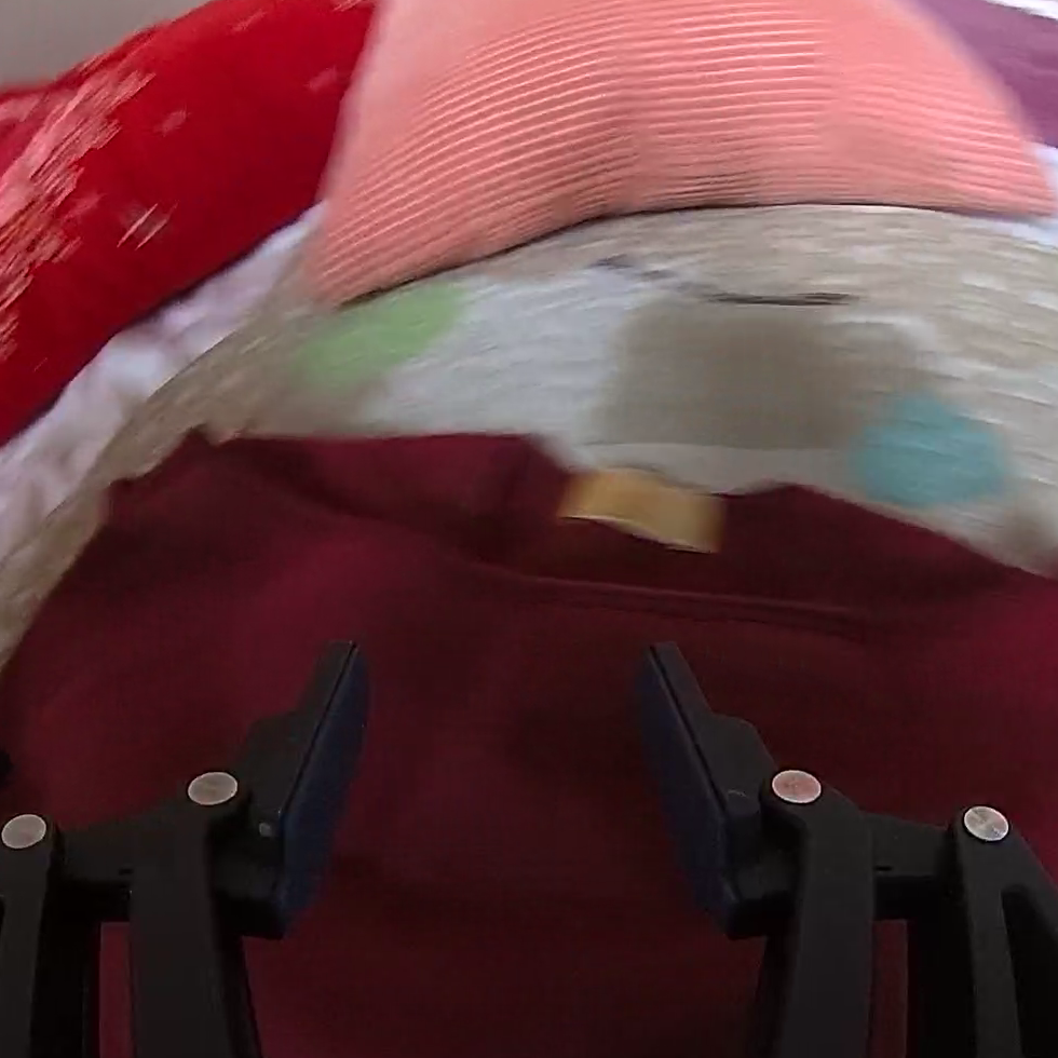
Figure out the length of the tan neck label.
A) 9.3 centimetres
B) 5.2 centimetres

B)

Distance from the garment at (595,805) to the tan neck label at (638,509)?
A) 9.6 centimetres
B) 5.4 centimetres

A)

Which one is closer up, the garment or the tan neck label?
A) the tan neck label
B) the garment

B)

